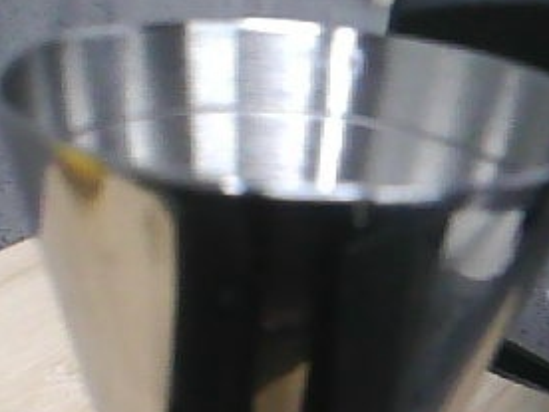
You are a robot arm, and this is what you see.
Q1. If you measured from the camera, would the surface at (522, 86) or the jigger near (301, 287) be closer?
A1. The jigger near (301, 287) is nearer the lens.

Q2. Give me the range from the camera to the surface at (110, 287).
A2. About 6.5 centimeters.

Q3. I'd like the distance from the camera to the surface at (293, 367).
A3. The surface at (293, 367) sits about 6.3 centimeters away.

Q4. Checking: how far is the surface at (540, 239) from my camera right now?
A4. The depth is 7.1 centimeters.

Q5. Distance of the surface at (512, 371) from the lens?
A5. I'd estimate 32.1 centimeters.

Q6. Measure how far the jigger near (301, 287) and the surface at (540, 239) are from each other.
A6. Looks like 2.1 centimeters.

